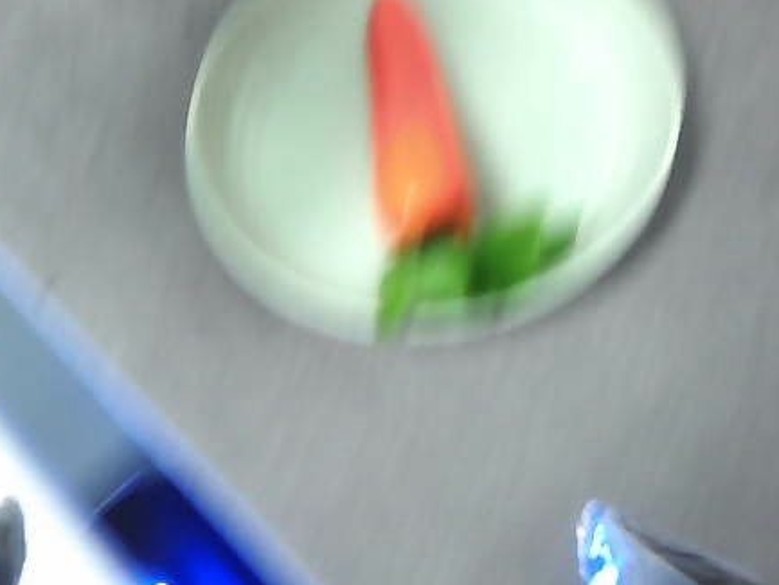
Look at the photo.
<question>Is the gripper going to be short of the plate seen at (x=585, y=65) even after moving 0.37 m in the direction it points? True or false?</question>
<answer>false</answer>
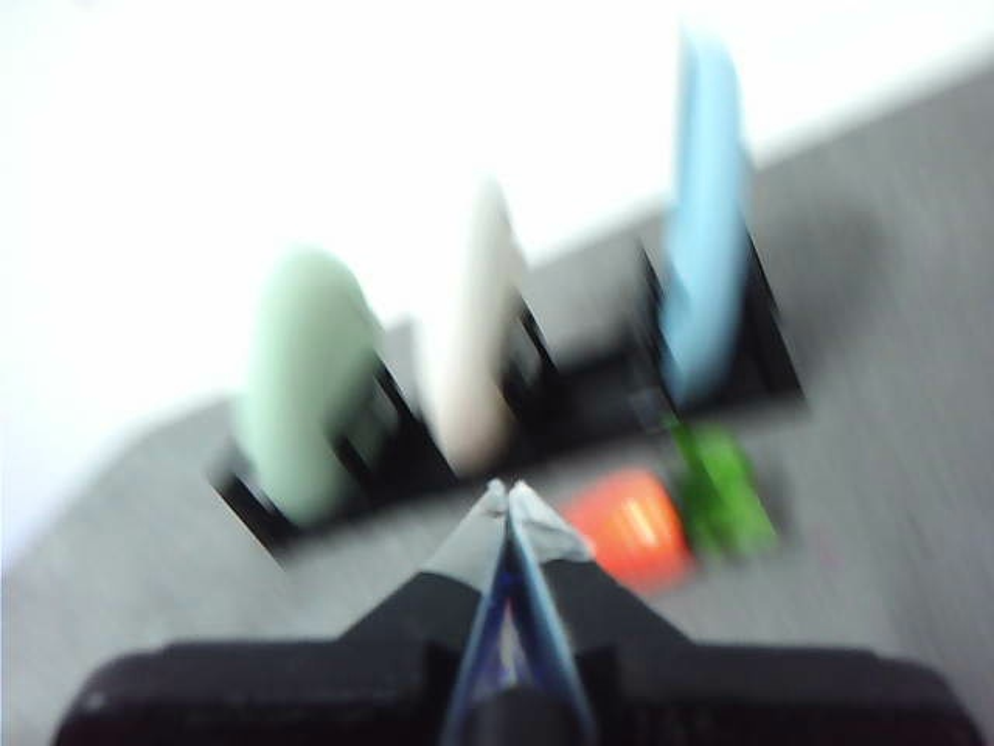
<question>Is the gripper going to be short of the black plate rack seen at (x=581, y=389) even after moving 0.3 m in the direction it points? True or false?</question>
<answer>true</answer>
